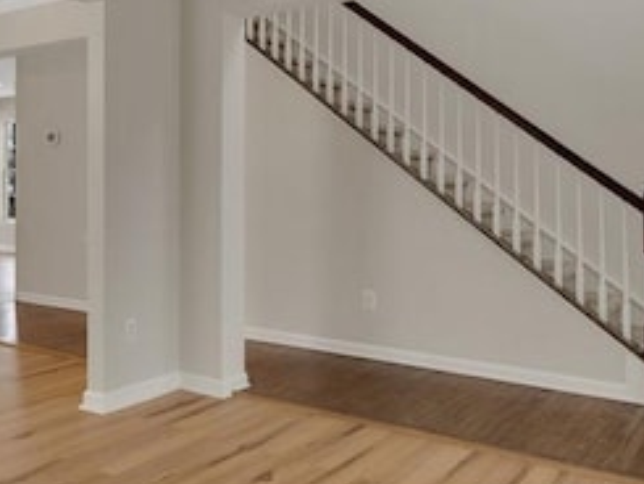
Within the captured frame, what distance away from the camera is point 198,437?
12.4ft

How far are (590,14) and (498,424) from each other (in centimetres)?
301

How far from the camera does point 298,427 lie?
402cm

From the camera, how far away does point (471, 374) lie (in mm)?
5140

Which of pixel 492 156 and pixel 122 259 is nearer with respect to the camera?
pixel 122 259

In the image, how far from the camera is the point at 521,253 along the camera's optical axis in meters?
4.94

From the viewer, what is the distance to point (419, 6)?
5.87 metres

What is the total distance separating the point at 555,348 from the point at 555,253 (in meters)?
0.62

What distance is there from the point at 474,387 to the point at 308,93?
2.31m

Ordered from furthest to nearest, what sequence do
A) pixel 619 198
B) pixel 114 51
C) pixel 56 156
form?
pixel 56 156 > pixel 619 198 > pixel 114 51

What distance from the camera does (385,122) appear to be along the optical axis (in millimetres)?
5573

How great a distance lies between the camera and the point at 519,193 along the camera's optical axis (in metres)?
5.24

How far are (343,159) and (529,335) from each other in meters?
1.68

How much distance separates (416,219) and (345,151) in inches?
27.9

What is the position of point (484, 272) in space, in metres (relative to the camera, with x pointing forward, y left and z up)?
(5.07, -1.00, -0.17)

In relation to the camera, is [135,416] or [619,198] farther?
[619,198]

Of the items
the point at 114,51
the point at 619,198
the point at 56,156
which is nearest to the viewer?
the point at 114,51

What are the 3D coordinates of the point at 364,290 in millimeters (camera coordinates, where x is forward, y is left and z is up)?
(5513, -266, -321)

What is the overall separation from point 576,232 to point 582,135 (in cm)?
88

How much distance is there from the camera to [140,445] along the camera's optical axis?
3.64m

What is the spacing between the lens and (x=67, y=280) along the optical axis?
23.5 feet

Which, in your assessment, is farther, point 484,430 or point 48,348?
point 48,348

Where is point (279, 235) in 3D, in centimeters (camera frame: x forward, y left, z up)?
(582, 34, 7)
